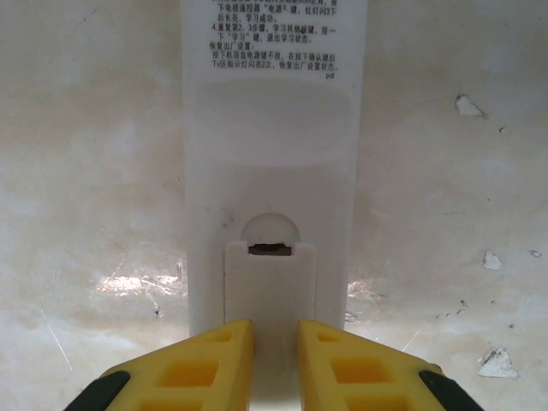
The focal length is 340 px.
Estimate the true distance between the spot at pixel (262, 304) and the spot at pixel (100, 154). ~6.8 cm.
Estimate the true distance between the spot at pixel (46, 26) and the spot at pixel (60, 358). ~10.9 cm.
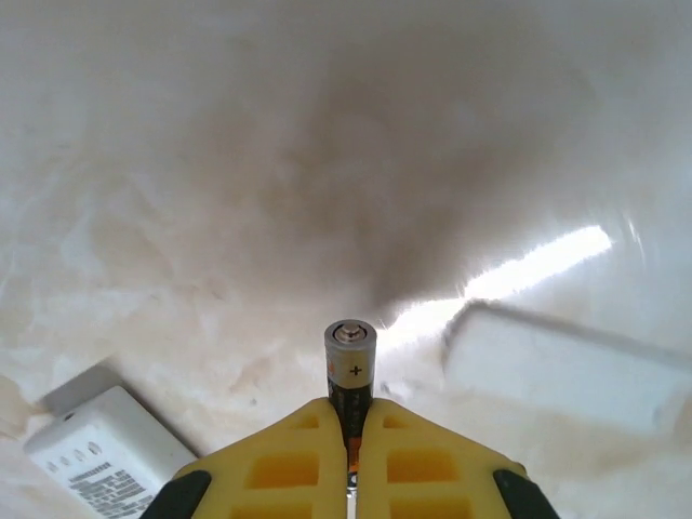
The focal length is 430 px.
Estimate the true distance between the spot at pixel (316, 250) and the spot at pixel (123, 61). ~6.2 cm.
Estimate the true distance between the spot at pixel (304, 371) and the spot at pixel (332, 169). ~6.3 cm.
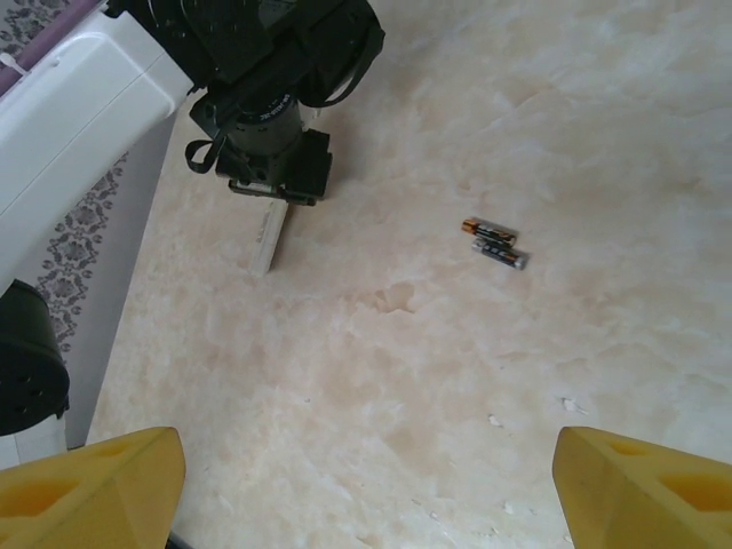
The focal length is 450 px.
Estimate the true distance between the spot at pixel (268, 316) and the spot at pixel (225, 173). ~17.2 cm.
Estimate the true distance between the spot at pixel (112, 125) and the spot at pixel (76, 105). ~1.8 cm.
